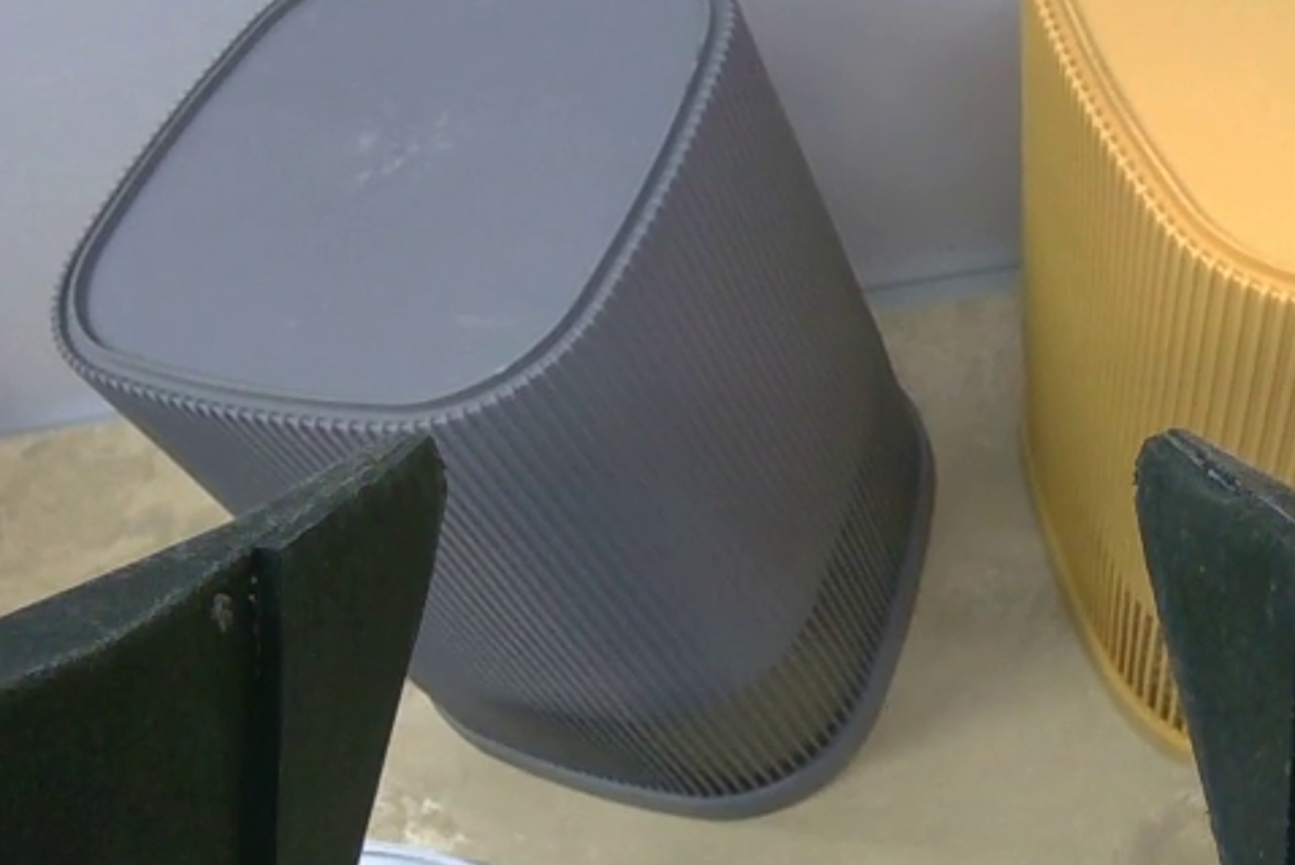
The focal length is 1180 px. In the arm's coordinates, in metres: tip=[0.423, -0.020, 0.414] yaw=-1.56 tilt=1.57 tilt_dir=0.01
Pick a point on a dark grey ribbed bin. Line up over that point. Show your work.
Dark grey ribbed bin: at (461, 231)
Going straight down, the gripper lands at: (914, 734)
Gap right in the picture ~ -0.120 m
Gap up in the picture ~ 0.152 m
Picture right, in the arm's axes = (cos(yaw), sin(yaw)) = (cos(-1.56), sin(-1.56)) = (0.011, -1.000)
Picture up, in the arm's axes = (-sin(yaw), cos(yaw)) = (1.000, 0.011)
Move = gap right * picture right + gap up * picture up = -0.120 * (0.011, -1.000) + 0.152 * (1.000, 0.011) = (0.151, 0.122) m
Goal = tip + move = (0.423, -0.020) + (0.151, 0.122) = (0.574, 0.102) m
Length of the move = sqrt(0.151**2 + 0.122**2) = 0.194 m
Lined up before the move (within 0.02 m)? 0.194 >= 0.02, so no
